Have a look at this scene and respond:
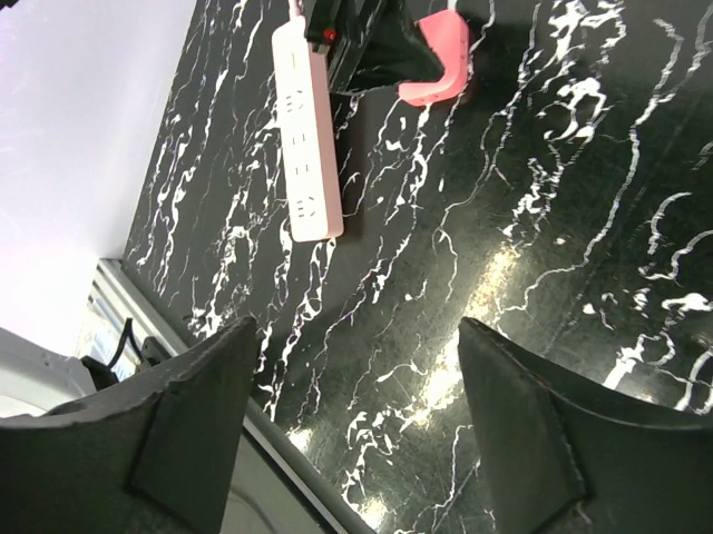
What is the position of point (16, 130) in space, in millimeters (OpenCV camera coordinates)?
(-448, -183, 560)

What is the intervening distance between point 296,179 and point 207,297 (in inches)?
8.59

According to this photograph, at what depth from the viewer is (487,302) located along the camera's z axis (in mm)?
324

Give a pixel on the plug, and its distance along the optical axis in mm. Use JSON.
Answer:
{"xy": [455, 52], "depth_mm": 329}

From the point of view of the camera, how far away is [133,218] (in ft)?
2.22

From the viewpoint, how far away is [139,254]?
641mm

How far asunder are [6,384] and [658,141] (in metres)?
0.51

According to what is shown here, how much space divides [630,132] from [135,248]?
2.088 feet

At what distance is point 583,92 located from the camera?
29.0 cm

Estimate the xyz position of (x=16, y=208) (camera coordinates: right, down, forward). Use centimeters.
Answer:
(-48.2, -8.8, 60.2)

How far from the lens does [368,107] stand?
398mm

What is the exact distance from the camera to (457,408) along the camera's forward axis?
0.34 meters

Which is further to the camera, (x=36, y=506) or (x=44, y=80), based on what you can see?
(x=44, y=80)

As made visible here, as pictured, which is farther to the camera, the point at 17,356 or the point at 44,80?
the point at 44,80

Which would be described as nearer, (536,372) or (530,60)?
(536,372)

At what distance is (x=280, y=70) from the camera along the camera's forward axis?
40.5 cm

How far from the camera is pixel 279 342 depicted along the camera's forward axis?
45.5cm

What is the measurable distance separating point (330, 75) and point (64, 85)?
48.4cm
